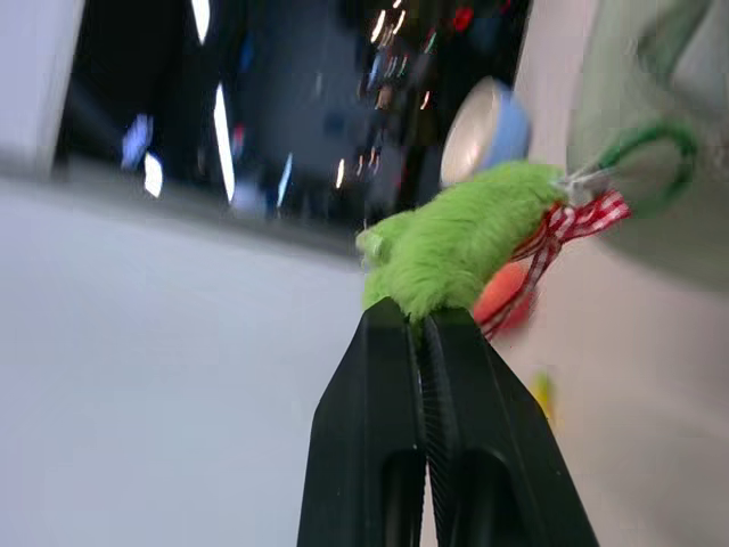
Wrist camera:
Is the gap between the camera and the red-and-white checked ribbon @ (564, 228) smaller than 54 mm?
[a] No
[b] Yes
[a]
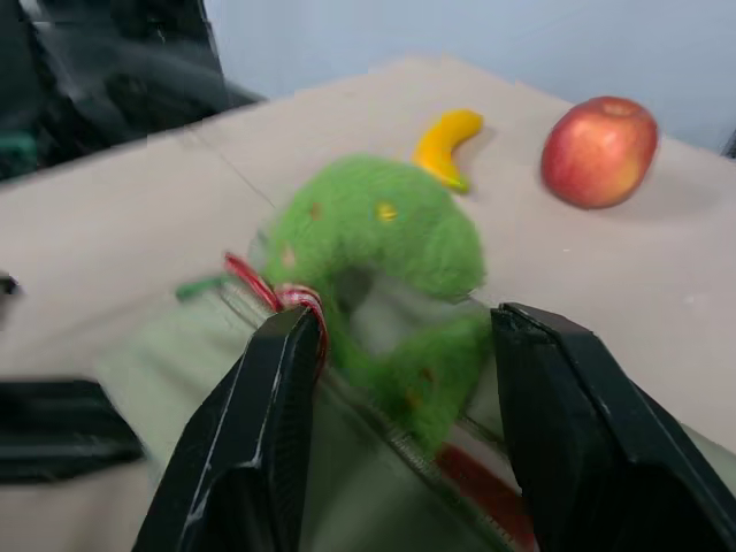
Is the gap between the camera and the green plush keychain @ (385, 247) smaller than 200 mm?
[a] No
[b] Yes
[b]
